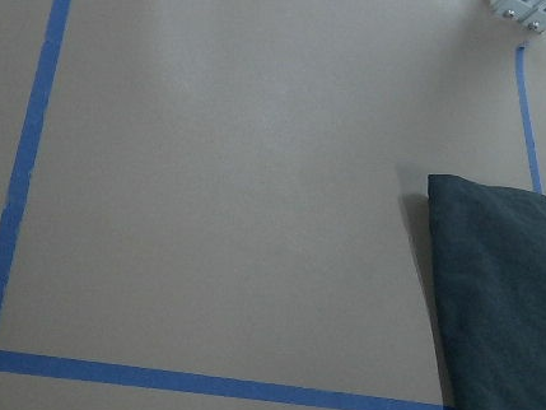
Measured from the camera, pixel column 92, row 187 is 33 centimeters away.
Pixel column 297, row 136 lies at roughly 41 centimeters from the camera.
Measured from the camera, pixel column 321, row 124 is 43 centimeters away.
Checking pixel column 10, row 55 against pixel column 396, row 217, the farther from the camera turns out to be pixel column 396, row 217.
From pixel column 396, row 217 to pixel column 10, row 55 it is 27 centimeters.
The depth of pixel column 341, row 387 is 35 centimeters.
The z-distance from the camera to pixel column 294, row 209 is 39 centimeters.
